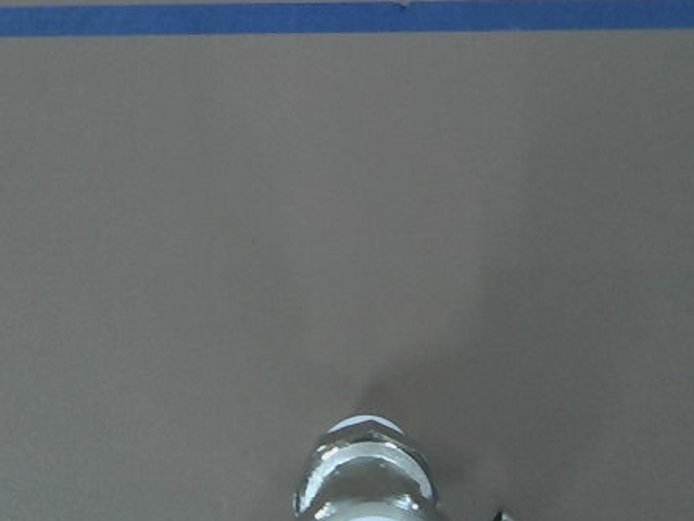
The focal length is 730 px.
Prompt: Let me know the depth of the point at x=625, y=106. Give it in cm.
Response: 23.9 cm

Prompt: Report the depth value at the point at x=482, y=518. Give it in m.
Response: 0.253 m

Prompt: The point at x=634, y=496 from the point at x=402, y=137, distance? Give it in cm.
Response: 14.4 cm

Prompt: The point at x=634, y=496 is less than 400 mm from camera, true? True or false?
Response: true

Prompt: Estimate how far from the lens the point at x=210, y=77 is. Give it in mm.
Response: 240 mm

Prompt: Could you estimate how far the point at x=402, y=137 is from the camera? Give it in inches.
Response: 9.5 in

